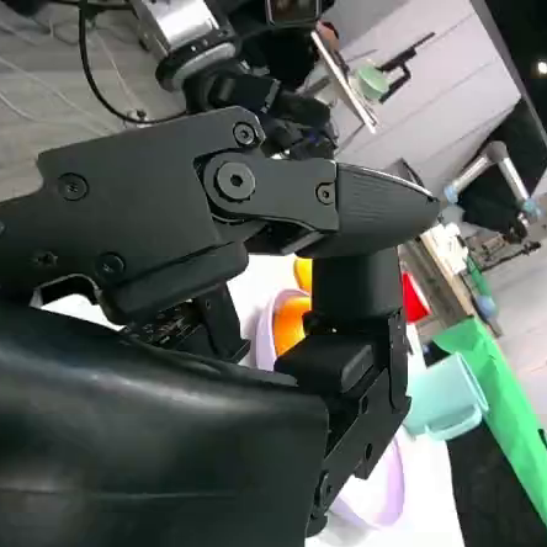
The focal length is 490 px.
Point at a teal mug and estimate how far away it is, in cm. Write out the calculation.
Pixel: (447, 397)
Edges: (425, 371), (456, 435)
Size in pixels = √((456 − 425)² + (435 − 371)²) = 71 px
Real size ≈ 8.6 cm
Distance from the camera = focal length × real size / size in pixels = 490 × 8.6 / 71 = 59.4 cm
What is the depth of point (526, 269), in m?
3.208
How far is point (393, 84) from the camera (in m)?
2.500
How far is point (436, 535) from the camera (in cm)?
49.6
